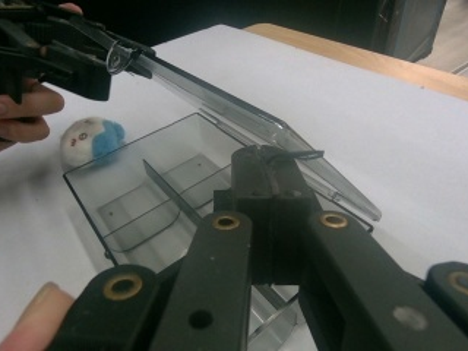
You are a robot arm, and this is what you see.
**Question:** Point to a small plush toy.
**Answer:** (91, 141)

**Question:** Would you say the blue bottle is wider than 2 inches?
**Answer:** I don't see the blue bottle anywhere in the frame.

